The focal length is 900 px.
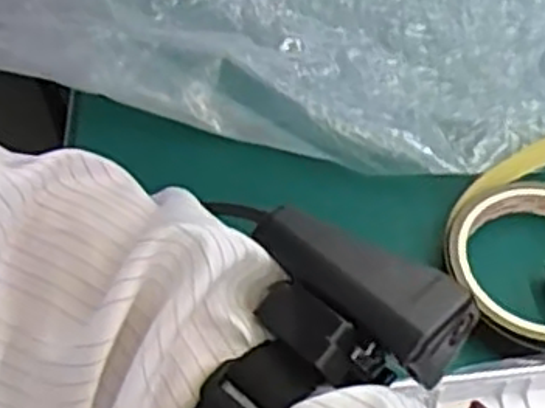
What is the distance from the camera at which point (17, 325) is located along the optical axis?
28.7 cm

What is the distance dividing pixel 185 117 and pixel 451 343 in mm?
239

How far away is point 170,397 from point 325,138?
21.9 cm

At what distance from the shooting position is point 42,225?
294 millimetres

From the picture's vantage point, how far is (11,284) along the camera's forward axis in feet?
0.949

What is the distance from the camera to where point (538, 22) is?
0.532 m

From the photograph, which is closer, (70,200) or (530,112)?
(70,200)

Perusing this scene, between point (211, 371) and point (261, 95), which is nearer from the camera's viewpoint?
point (211, 371)

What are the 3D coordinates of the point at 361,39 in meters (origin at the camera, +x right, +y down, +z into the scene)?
(0.052, -0.097, 0.523)

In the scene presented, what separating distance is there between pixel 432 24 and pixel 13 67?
23.9 cm

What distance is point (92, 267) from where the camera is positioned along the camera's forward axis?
11.24 inches

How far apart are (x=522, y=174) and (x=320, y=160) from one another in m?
0.104

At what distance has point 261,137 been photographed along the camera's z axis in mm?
471

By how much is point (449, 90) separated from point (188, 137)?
5.73 inches

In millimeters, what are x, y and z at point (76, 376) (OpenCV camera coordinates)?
(-54, 48, 262)

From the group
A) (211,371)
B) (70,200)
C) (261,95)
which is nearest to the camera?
(211,371)

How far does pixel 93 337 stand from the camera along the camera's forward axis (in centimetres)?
26.0

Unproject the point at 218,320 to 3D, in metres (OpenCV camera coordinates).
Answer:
(-0.016, 0.035, 0.274)

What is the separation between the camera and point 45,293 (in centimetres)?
28.5

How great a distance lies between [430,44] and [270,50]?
9.8 cm

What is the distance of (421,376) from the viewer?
266mm

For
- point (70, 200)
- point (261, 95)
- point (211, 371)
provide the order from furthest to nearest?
point (261, 95) → point (70, 200) → point (211, 371)
